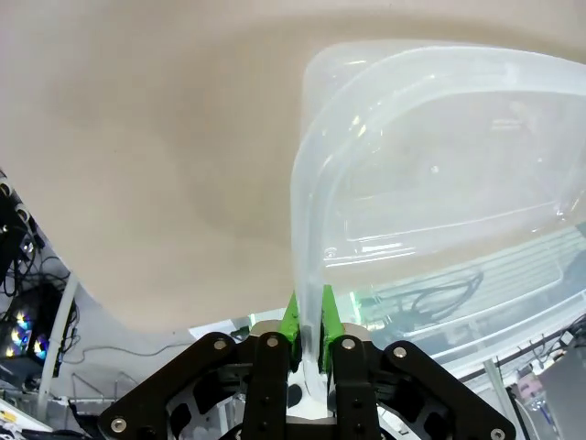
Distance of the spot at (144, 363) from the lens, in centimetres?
215.6 cm
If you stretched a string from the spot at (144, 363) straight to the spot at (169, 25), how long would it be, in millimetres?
2541 mm
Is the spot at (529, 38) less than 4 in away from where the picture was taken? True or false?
false
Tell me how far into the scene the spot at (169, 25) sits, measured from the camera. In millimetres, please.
133 mm
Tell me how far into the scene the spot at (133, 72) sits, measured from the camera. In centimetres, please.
14.5 cm
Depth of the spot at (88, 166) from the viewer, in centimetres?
17.5 cm
